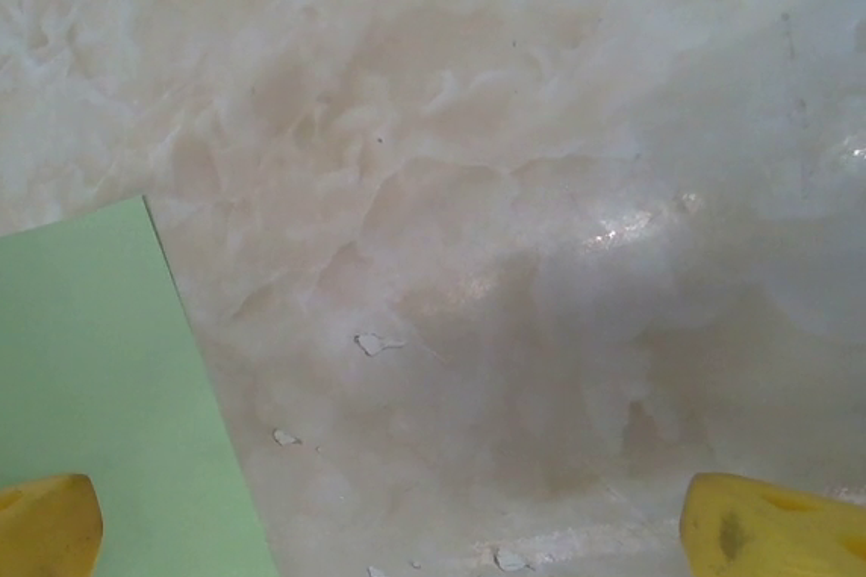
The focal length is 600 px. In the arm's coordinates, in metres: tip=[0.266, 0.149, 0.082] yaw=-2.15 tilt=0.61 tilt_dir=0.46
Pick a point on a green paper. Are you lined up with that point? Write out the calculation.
Green paper: pixel (52, 362)
Going straight down, the gripper lands at: (534, 375)
Gap right in the image ≈ -0.214 m
Gap up in the image ≈ -0.028 m (measured parallel to the ground, though from here the point appears above the landing spot)
Image right, in the arm's axes = (cos(yaw), sin(yaw)) = (cos(-2.15), sin(-2.15)) = (-0.547, -0.837)
Image up, in the arm's axes = (-sin(yaw), cos(yaw)) = (0.837, -0.547)
Move = gap right × image right + gap up × image up = -0.214 × (-0.547, -0.837) + (-0.028) × (0.837, -0.547) = (0.094, 0.194) m
Goal = tip + move = (0.266, 0.149) + (0.094, 0.194) = (0.360, 0.343) m
Length of the move = √(0.094² + 0.194²) = 0.216 m
Lined up (within 0.02 m)? 0.216 ≥ 0.02, so no
